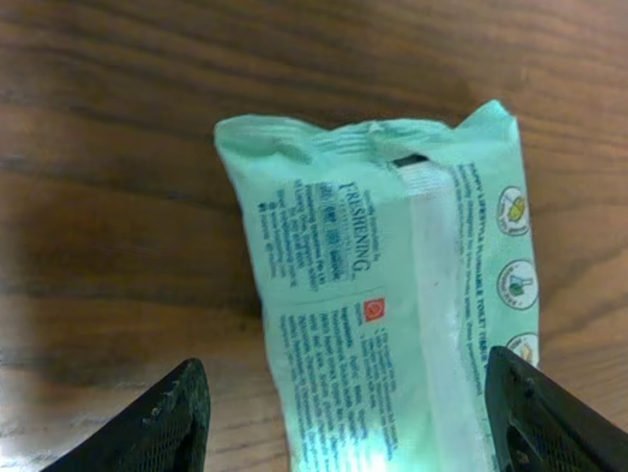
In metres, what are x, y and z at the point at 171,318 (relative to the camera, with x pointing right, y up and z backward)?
(-0.035, -0.020, -0.116)

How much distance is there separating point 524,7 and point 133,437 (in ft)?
0.616

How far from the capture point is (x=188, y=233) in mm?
117

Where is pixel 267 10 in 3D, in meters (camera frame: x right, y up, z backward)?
(-0.013, 0.061, -0.123)

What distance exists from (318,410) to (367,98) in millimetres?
90

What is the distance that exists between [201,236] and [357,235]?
0.149 feet

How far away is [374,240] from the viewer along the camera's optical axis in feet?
0.305

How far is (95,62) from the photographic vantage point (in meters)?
0.106

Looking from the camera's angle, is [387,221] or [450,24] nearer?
[387,221]

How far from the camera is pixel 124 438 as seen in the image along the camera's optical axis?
0.066 m

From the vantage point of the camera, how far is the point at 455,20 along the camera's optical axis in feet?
0.505

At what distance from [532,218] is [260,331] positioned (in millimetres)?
116

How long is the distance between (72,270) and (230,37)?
69 millimetres

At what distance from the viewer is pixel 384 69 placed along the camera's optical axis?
141mm

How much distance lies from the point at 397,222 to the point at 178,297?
58 millimetres

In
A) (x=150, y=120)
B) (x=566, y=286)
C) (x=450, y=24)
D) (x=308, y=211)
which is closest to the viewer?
(x=308, y=211)

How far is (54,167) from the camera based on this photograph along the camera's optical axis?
0.103 m

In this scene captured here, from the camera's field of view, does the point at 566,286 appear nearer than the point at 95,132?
No

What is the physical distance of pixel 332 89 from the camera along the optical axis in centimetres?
13.3

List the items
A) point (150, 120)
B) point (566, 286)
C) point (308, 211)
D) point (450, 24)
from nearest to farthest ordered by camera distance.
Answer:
point (308, 211) → point (150, 120) → point (450, 24) → point (566, 286)

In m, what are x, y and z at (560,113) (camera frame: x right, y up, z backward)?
(0.101, 0.050, -0.181)

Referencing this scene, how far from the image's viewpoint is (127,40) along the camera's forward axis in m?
0.108
